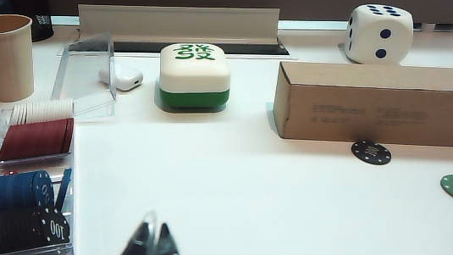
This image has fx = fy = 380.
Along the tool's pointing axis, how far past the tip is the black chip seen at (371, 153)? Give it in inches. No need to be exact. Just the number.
10
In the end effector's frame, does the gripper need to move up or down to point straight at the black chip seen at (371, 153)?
down
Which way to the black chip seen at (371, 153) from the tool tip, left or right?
right
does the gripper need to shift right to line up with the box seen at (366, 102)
yes
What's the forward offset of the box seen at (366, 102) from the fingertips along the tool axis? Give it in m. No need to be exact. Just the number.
0.28
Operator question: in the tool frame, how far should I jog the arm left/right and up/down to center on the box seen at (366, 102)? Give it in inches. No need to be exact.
8 right, 5 down
